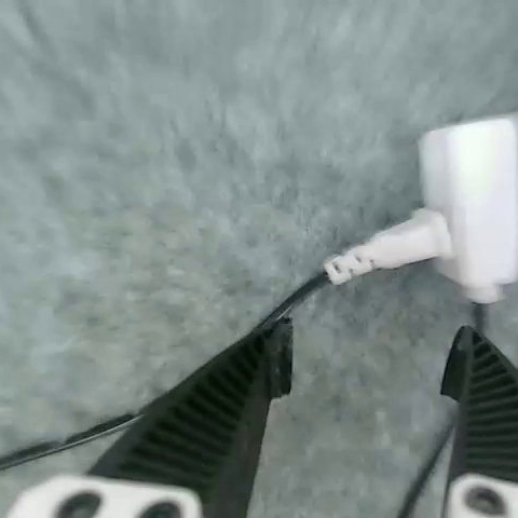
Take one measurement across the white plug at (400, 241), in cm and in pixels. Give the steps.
Real size ≈ 4.1 cm
Edge pixels: (326, 259), (448, 230)
Size in pixels = sqrt((448 - 326)^2 + (259 - 230)^2) = 125 px
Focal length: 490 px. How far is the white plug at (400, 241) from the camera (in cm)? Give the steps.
Distance from the camera = focal length * real size / size in pixels = 490 * 4.1 / 125 = 16.1 cm
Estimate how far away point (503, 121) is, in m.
0.139
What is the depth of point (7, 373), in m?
0.149
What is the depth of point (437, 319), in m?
0.179
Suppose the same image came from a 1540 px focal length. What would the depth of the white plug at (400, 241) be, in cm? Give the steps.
Distance from the camera = focal length * real size / size in pixels = 1540 * 4.1 / 125 = 50.5 cm
